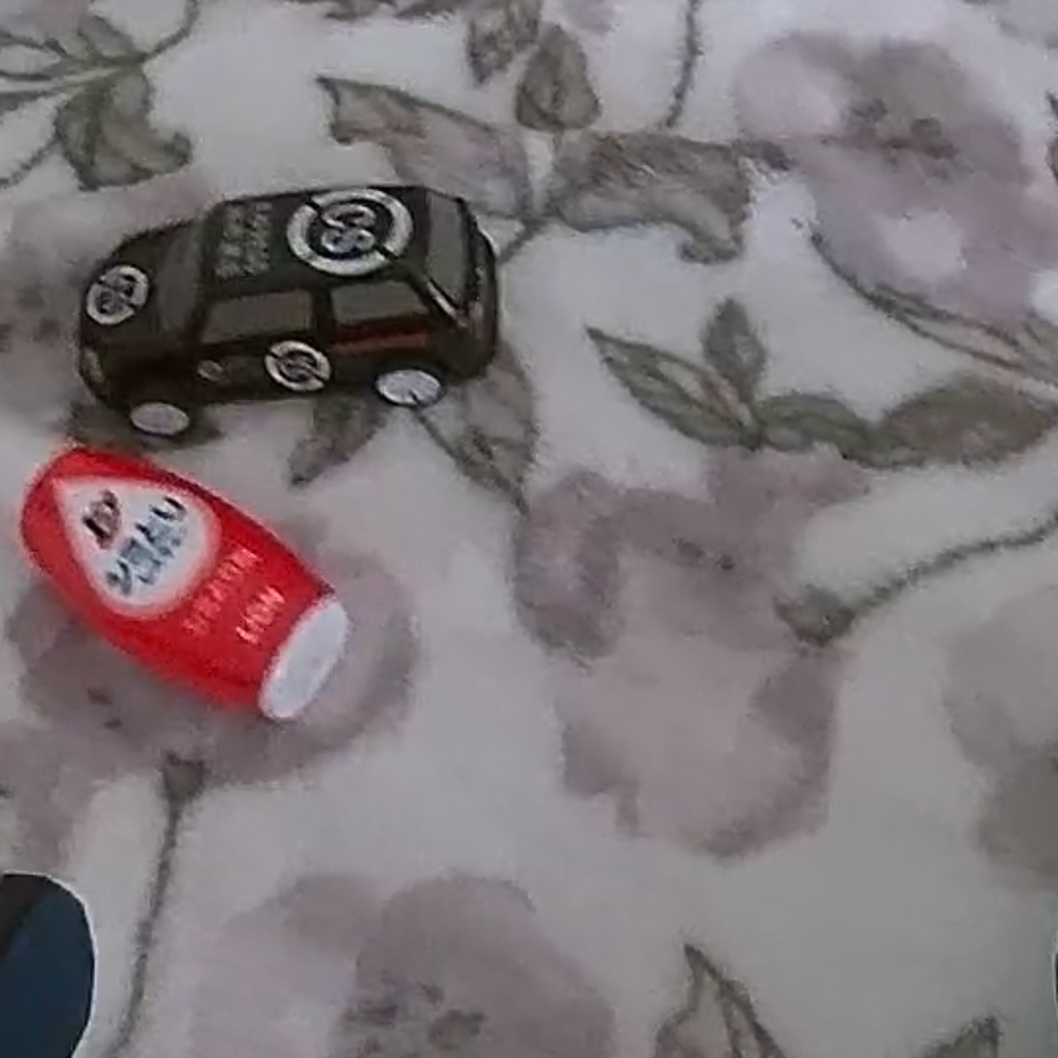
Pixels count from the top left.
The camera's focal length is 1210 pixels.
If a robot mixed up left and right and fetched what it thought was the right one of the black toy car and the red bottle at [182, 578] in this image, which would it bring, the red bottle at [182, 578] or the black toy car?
the red bottle
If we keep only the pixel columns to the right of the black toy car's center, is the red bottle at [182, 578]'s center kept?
no
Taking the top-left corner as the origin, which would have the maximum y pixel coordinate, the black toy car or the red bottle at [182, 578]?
the red bottle
